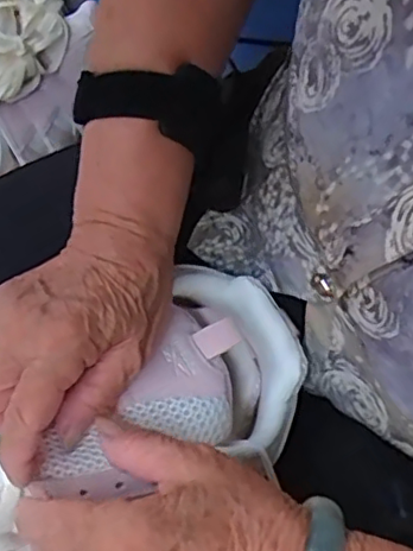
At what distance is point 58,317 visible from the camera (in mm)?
292

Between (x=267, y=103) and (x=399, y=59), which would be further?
(x=267, y=103)

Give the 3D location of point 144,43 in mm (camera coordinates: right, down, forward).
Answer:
(-29, -106, 312)

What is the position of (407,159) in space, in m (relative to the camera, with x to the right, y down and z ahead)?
(0.071, -0.041, 0.253)

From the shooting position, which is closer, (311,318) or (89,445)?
(89,445)

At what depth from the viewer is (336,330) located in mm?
347

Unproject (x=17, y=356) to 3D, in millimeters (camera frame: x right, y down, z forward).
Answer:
(-84, 36, 295)

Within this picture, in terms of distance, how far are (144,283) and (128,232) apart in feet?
0.083

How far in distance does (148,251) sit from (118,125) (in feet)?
0.196

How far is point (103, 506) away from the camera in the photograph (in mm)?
260

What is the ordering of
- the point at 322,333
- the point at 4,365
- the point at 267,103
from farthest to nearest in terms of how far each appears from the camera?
1. the point at 267,103
2. the point at 322,333
3. the point at 4,365

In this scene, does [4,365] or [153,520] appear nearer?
[153,520]

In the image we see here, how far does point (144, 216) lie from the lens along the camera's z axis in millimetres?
316

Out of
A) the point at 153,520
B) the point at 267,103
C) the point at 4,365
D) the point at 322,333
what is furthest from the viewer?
the point at 267,103

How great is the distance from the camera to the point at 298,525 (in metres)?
0.259

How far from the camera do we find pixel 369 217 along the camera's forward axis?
0.260 meters

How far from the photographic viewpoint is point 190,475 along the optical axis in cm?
27.3

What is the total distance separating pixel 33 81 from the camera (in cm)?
68.3

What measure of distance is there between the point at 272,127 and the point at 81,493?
8.64 inches

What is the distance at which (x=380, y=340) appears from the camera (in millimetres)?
273

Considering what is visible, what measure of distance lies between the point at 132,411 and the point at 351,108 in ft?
0.551

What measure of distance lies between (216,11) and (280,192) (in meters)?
0.098

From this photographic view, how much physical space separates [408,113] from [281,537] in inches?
6.34
